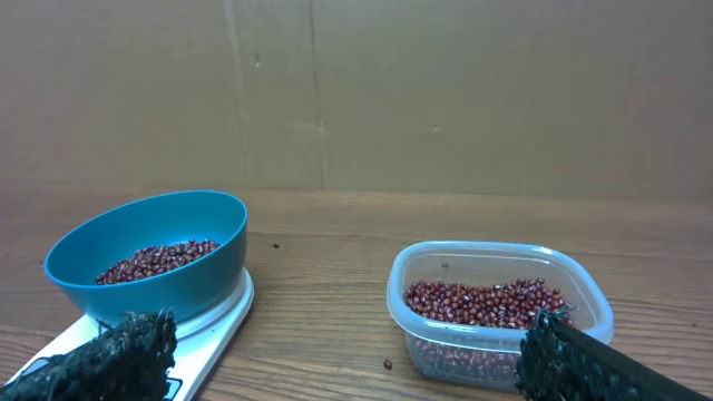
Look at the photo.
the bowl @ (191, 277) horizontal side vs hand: Left.
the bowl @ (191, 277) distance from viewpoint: 0.28 metres.
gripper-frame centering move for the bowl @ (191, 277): Left: 0.13 metres and down: 0.10 metres.
